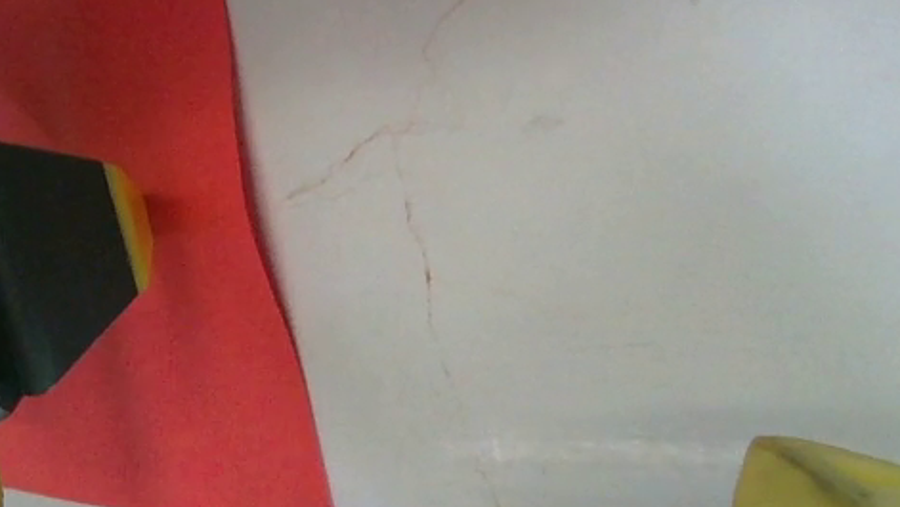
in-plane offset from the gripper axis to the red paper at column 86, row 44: left: 0.087 metres, up: 0.012 metres
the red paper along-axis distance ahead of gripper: 0.162 metres
